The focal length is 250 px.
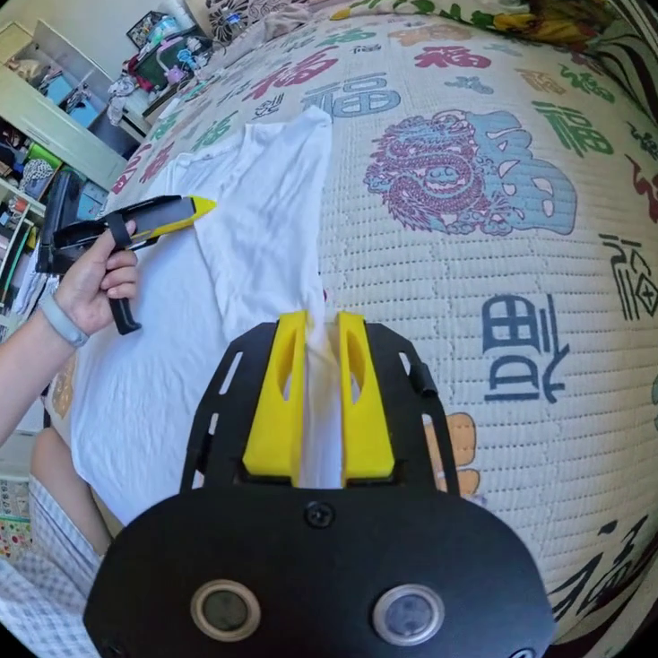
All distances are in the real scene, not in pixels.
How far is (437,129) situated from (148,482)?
525 millimetres

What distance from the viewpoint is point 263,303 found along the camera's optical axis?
0.219 m

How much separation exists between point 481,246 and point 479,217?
0.028 metres

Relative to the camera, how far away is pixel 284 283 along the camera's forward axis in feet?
0.705

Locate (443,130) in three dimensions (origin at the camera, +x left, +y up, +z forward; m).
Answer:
(-0.126, 0.211, 0.204)

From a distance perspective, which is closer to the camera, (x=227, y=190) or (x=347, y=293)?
(x=347, y=293)

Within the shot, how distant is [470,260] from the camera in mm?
167

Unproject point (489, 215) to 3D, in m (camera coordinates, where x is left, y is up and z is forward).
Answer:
(-0.131, 0.091, 0.169)

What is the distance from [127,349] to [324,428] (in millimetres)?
315

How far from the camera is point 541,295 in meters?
0.144

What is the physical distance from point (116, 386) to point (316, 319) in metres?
0.337

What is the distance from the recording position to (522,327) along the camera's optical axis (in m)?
0.144

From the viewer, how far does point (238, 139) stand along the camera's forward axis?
332 mm

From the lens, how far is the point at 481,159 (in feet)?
0.599

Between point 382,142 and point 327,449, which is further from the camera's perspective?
point 382,142

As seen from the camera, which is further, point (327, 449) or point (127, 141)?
point (127, 141)

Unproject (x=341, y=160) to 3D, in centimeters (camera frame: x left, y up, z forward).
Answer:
(-1.5, 18.1, 23.5)

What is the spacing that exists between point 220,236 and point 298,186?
10.7 centimetres

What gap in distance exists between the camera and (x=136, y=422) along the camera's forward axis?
25.2 centimetres

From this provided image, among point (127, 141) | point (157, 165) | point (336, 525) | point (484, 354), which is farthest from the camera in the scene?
point (127, 141)

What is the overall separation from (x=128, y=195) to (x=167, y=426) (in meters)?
0.701

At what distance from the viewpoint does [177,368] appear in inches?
9.53

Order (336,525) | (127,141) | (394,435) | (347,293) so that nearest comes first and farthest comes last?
1. (336,525)
2. (394,435)
3. (347,293)
4. (127,141)
